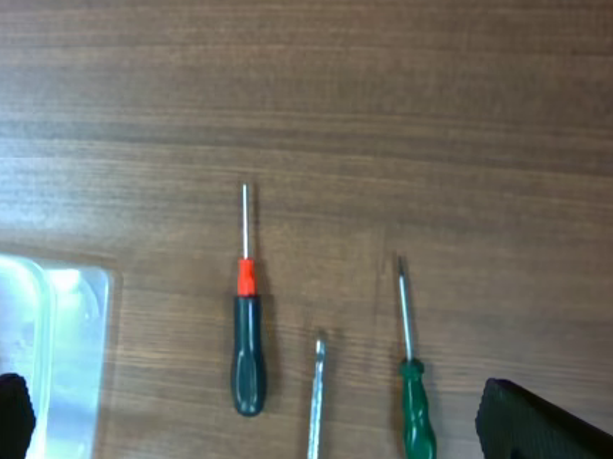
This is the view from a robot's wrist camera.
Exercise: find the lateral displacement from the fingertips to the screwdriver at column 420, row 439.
right by 9.7 cm
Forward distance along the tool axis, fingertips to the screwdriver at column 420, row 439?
12.5 cm
